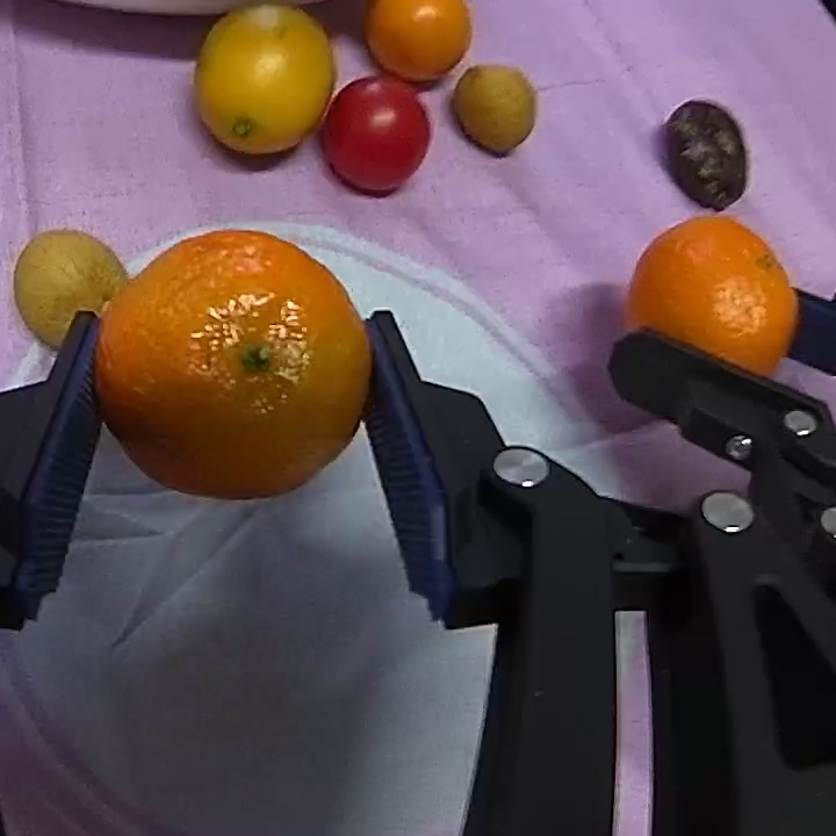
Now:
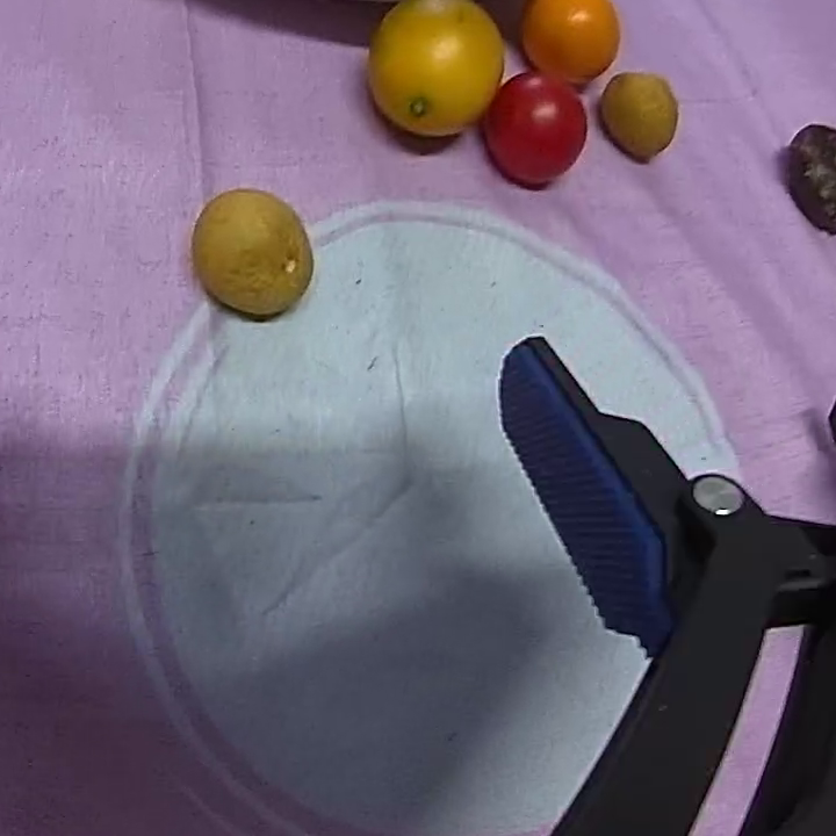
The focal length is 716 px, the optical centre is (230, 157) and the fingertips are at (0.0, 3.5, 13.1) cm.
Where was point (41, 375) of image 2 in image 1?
out of view
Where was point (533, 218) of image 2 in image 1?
[378, 229]
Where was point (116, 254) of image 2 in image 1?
out of view
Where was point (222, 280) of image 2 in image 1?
[42, 325]
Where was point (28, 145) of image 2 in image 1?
out of view
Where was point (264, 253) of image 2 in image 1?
[78, 298]
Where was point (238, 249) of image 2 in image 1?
[52, 296]
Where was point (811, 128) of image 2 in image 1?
[689, 104]
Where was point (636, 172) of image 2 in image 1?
[494, 167]
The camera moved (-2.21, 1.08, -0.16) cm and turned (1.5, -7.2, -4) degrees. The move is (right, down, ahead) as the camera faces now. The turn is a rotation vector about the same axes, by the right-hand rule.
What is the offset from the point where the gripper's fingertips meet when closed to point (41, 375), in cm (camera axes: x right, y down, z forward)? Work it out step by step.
Same point in image 1: out of view, so can't triangulate
Depth ≈ 14.2 cm
Right of the camera ≈ -4.0 cm
Down from the camera ≈ 4.6 cm
From the fingertips = (right, down, depth) − fingertips = (-4.0, 4.6, 14.2) − (0.0, 3.5, 13.1) = (-4.0, 1.1, 1.1) cm
Is that point where the fingertips would close? maybe
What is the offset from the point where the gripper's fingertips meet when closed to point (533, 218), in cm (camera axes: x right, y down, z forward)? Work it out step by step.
Same point in image 1: (378, 229)
Lens distortion: too large to triangulate
Depth ≈ 18.7 cm
Right of the camera ≈ 8.5 cm
Down from the camera ≈ 1.7 cm
From the fingertips = (right, down, depth) − fingertips = (8.5, 1.7, 18.7) − (0.0, 3.5, 13.1) = (8.5, -1.8, 5.6) cm
Is that point where the fingertips would close? no
